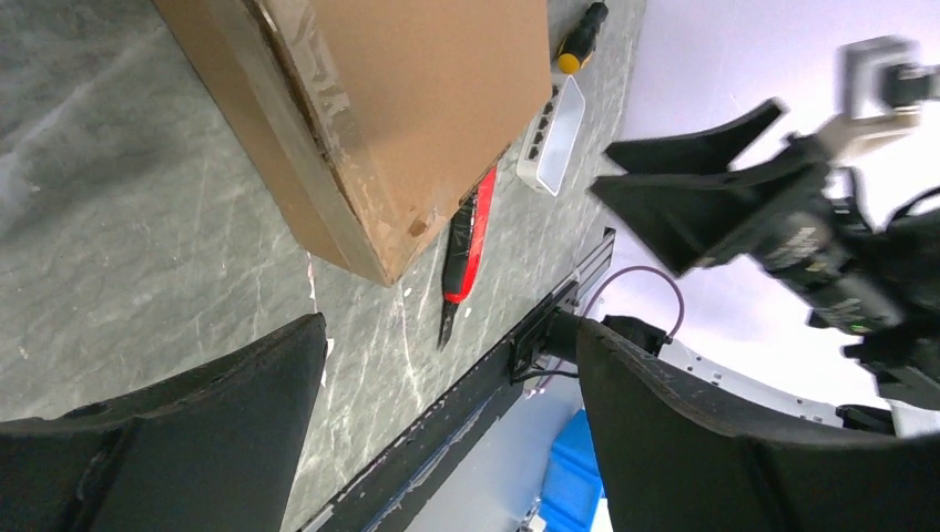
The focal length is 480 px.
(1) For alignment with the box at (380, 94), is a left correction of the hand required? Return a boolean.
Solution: True
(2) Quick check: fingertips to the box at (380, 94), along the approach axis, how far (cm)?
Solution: 9.0 centimeters more.
